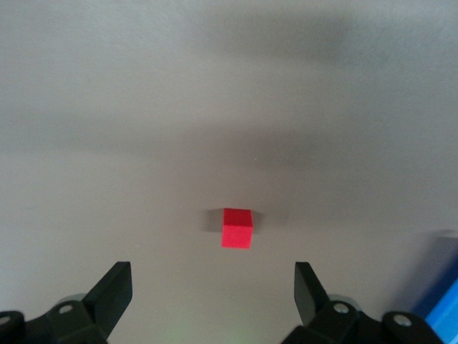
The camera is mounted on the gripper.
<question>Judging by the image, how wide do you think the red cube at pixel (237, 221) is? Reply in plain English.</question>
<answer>Measured across, the red cube at pixel (237, 221) comes to 4 cm.</answer>
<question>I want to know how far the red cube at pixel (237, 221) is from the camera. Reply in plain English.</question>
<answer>Along the camera's viewing axis, the red cube at pixel (237, 221) is 34 cm out.</answer>
